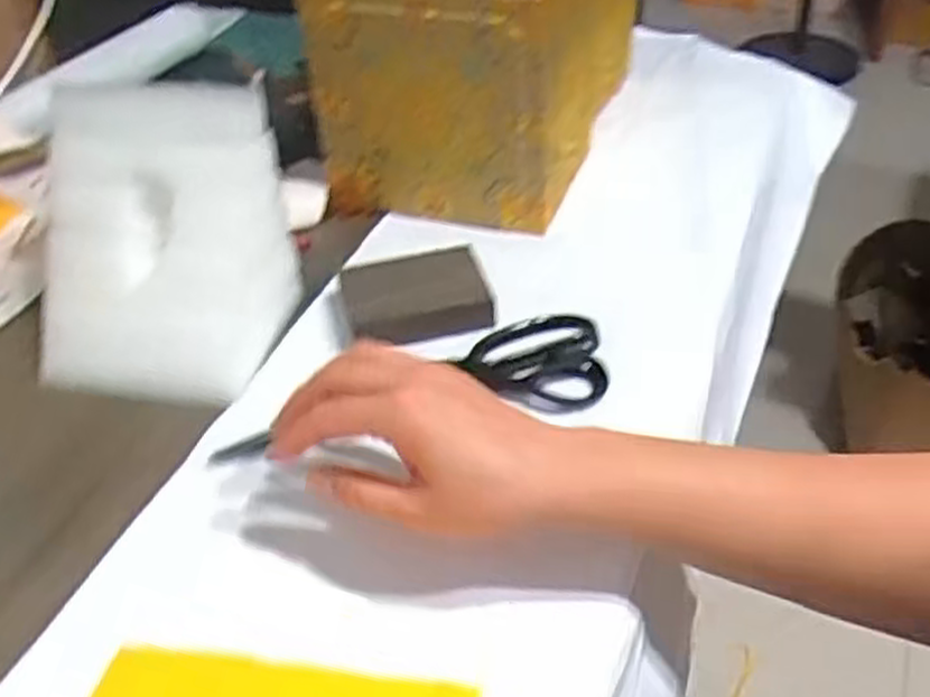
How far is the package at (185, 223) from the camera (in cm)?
57.4
